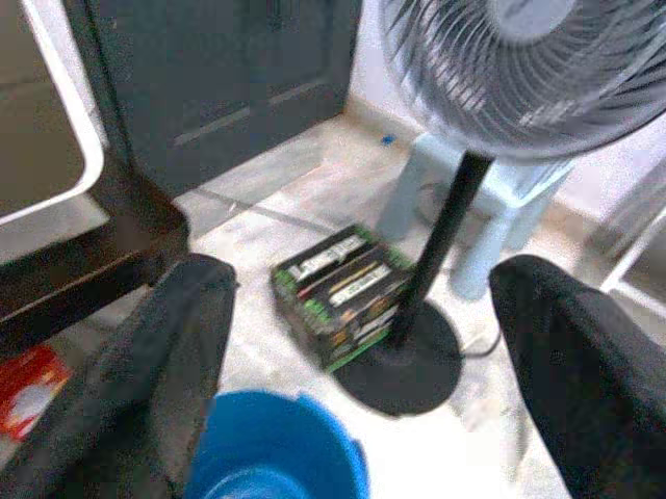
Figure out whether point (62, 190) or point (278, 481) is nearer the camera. point (62, 190)
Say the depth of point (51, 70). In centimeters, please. 28.7
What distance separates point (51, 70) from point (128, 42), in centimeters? 61.1
